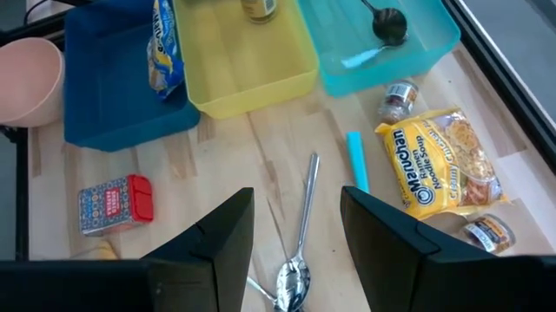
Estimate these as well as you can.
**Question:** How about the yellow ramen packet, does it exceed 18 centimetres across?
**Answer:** no

